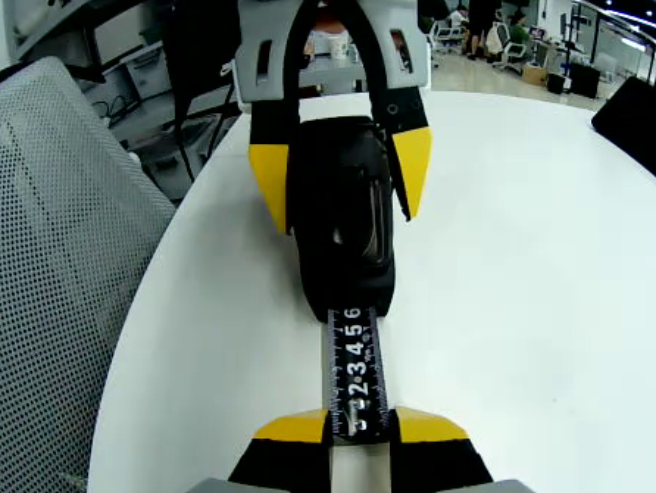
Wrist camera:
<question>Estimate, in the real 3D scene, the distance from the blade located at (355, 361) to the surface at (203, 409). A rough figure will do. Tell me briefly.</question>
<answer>It's about 8 cm.</answer>
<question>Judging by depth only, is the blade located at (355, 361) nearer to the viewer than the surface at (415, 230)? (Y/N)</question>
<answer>Y</answer>
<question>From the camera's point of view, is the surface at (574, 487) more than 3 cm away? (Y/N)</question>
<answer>Y</answer>
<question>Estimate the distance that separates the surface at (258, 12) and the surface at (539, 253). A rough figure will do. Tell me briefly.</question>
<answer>It comes to 22 cm.</answer>
